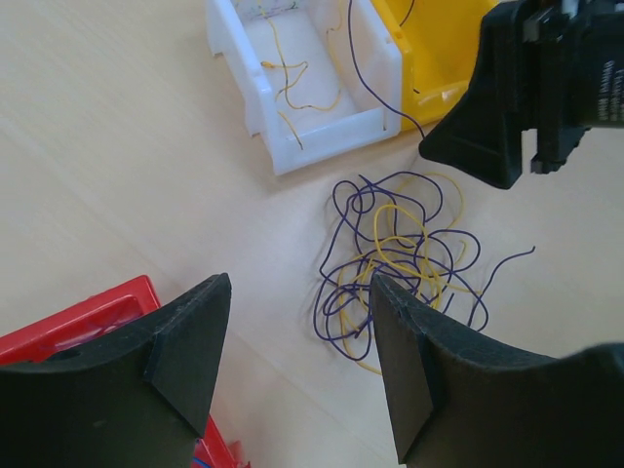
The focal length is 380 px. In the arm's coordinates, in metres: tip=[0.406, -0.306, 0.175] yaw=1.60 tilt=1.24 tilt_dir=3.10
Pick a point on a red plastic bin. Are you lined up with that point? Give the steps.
Red plastic bin: at (111, 309)
Spot straight below the gripper: (272, 327)
Error right in the image ≈ -0.095 m
Error up in the image ≈ 0.000 m
Image right, in the arm's axes = (cos(yaw), sin(yaw)) = (cos(1.60), sin(1.60)) = (-0.029, 1.000)
Image up, in the arm's axes = (-sin(yaw), cos(yaw)) = (-1.000, -0.029)
Move = error right * image right + error up * image up = -0.095 * (-0.029, 1.000) + 0.000 * (-1.000, -0.029) = (0.003, -0.095) m
New position = tip + move = (0.406, -0.306) + (0.003, -0.095) = (0.409, -0.401) m
Length of the move = sqrt(0.003^2 + (-0.095)^2) = 0.095 m
Lined up (within 0.02 m)? 0.095 >= 0.02, so no
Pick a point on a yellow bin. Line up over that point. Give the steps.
Yellow bin: at (436, 39)
Spot straight below the gripper: (272, 327)
Error right in the image ≈ 0.164 m
Error up in the image ≈ 0.300 m
Image right, in the arm's axes = (cos(yaw), sin(yaw)) = (cos(1.60), sin(1.60)) = (-0.029, 1.000)
Image up, in the arm's axes = (-sin(yaw), cos(yaw)) = (-1.000, -0.029)
Move = error right * image right + error up * image up = 0.164 * (-0.029, 1.000) + 0.300 * (-1.000, -0.029) = (-0.305, 0.155) m
New position = tip + move = (0.406, -0.306) + (-0.305, 0.155) = (0.101, -0.151) m
Length of the move = sqrt((-0.305)^2 + 0.155^2) = 0.342 m
Already lined up (within 0.02 m)? 0.342 >= 0.02, so no
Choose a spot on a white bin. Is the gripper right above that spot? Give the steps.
White bin: at (241, 34)
Spot straight below the gripper: (272, 327)
Error right in the image ≈ -0.034 m
Error up in the image ≈ 0.195 m
Image right, in the arm's axes = (cos(yaw), sin(yaw)) = (cos(1.60), sin(1.60)) = (-0.029, 1.000)
Image up, in the arm's axes = (-sin(yaw), cos(yaw)) = (-1.000, -0.029)
Move = error right * image right + error up * image up = -0.034 * (-0.029, 1.000) + 0.195 * (-1.000, -0.029) = (-0.194, -0.040) m
New position = tip + move = (0.406, -0.306) + (-0.194, -0.040) = (0.212, -0.346) m
Length of the move = sqrt((-0.194)^2 + (-0.040)^2) = 0.198 m
Lined up (within 0.02 m)? 0.198 >= 0.02, so no
